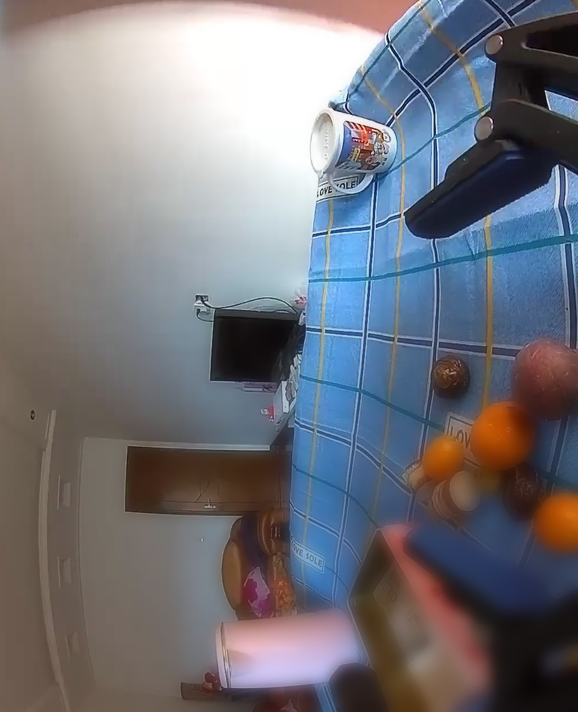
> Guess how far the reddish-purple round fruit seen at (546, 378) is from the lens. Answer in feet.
Approx. 0.5 feet.
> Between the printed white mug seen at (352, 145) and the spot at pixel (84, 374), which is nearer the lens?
The printed white mug seen at (352, 145).
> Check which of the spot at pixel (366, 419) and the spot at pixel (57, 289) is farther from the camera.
The spot at pixel (57, 289).
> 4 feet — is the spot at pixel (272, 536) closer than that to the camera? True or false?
False.
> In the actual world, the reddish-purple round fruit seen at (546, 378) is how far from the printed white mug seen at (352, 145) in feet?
Approx. 1.2 feet.
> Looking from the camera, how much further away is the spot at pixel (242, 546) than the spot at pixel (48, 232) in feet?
Approx. 7.0 feet.
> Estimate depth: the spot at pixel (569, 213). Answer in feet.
Approx. 0.5 feet.
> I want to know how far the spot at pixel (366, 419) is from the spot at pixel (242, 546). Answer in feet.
Approx. 11.9 feet.
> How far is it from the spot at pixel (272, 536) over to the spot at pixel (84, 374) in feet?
Approx. 7.5 feet.
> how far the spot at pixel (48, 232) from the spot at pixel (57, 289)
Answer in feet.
Approx. 1.5 feet.
